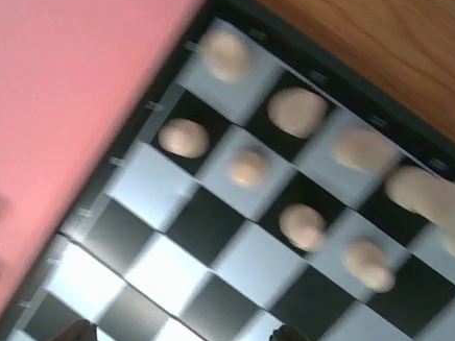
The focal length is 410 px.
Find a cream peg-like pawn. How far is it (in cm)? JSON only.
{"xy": [365, 263], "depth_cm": 17.0}
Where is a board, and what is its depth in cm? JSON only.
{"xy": [171, 256], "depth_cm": 20.2}
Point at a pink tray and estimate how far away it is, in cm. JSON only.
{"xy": [22, 55], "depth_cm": 21.0}
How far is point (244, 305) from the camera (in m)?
0.20
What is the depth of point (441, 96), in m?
0.18
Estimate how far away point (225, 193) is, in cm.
19.2
